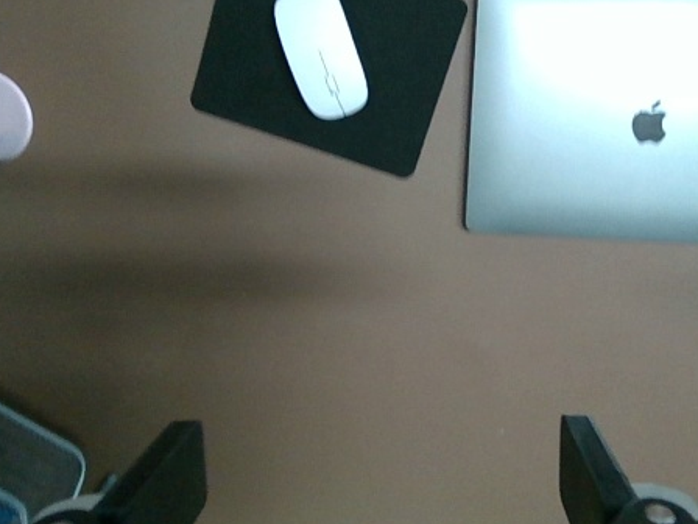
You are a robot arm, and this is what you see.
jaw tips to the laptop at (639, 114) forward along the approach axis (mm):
360
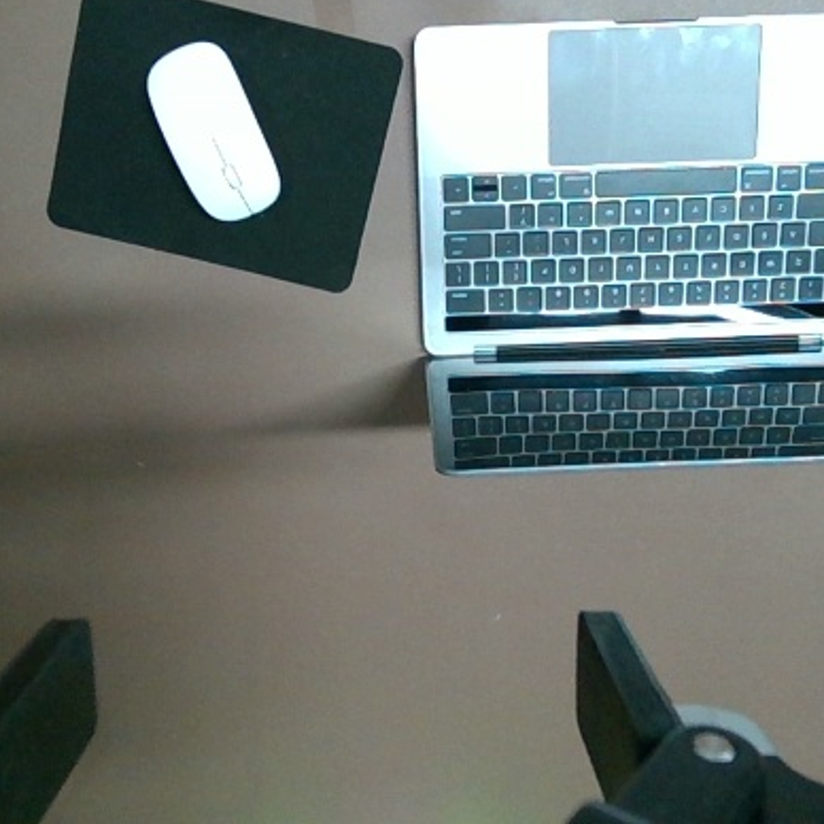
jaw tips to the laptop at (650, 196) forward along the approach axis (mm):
380
